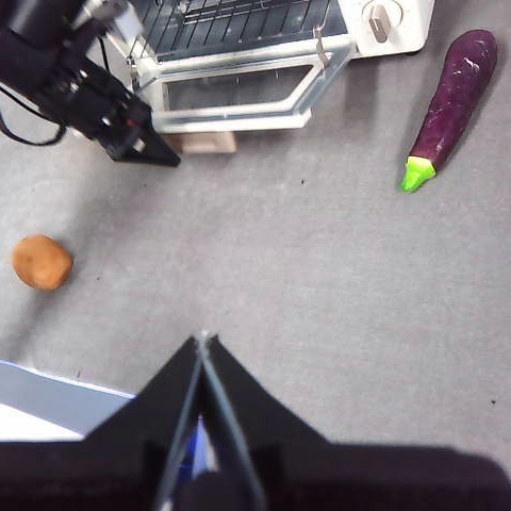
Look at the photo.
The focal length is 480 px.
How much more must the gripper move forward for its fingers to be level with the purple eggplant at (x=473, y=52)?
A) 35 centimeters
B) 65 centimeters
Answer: A)
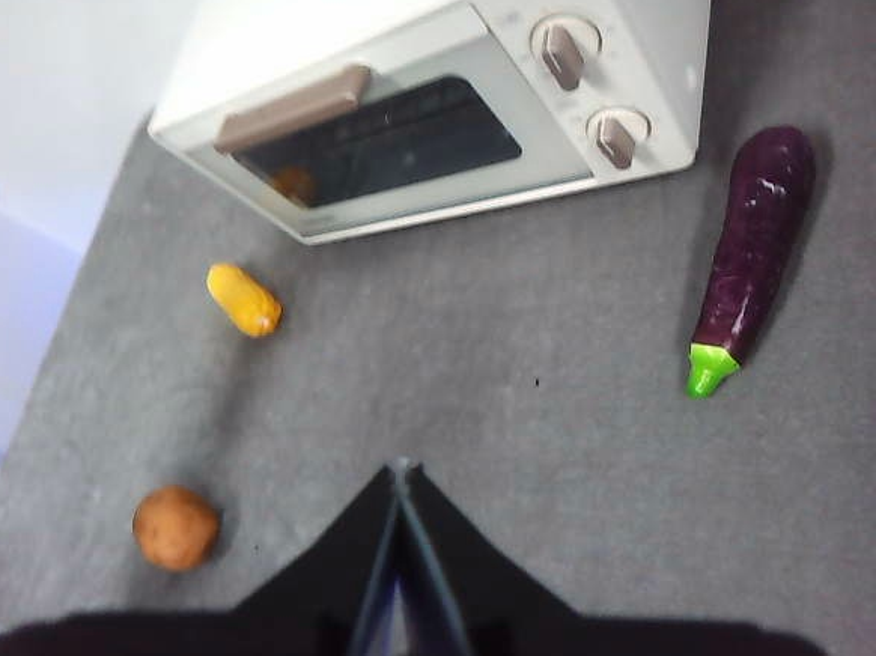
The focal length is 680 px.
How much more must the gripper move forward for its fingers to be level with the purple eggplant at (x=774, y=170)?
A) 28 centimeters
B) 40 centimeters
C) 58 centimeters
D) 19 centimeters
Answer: A)
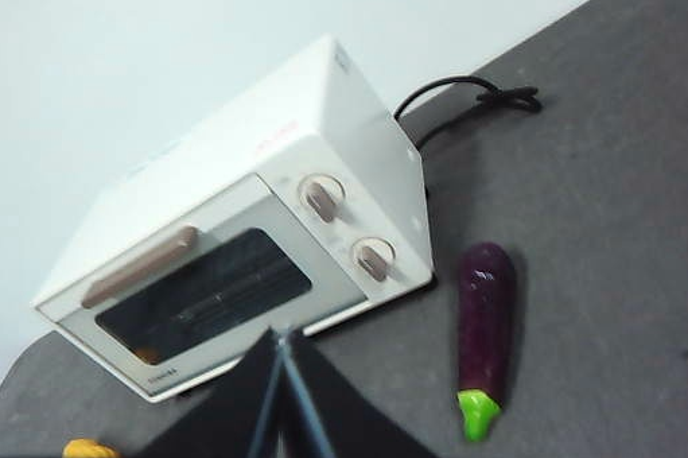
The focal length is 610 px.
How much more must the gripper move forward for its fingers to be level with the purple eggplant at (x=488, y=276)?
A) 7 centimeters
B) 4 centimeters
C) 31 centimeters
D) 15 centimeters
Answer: C)
